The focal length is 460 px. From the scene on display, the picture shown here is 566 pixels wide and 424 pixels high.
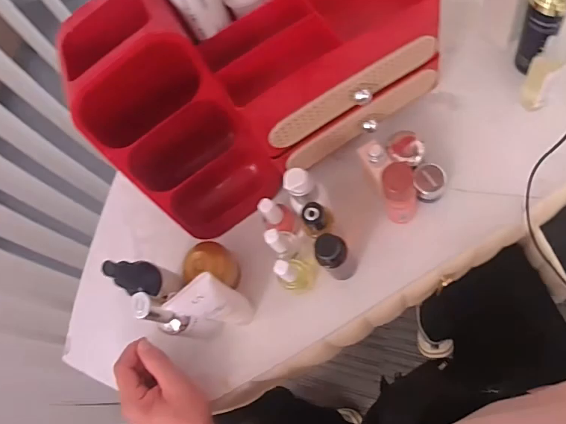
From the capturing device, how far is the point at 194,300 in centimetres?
40.0

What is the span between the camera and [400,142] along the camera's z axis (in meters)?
0.488

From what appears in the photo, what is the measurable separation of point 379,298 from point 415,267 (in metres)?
0.052

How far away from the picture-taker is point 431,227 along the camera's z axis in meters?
0.481

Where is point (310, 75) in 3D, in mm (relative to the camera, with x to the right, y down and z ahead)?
(25, -142, 463)

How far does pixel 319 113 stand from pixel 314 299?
7.86 inches

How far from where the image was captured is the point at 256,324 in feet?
1.648

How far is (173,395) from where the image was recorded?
1.441 feet

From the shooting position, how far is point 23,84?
681mm

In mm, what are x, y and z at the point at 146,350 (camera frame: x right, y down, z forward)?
(-151, 144, 459)

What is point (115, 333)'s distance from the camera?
0.561m

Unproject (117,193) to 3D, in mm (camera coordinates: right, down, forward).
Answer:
(-221, -24, 580)

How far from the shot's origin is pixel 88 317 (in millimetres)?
559

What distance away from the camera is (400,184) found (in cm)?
42.5
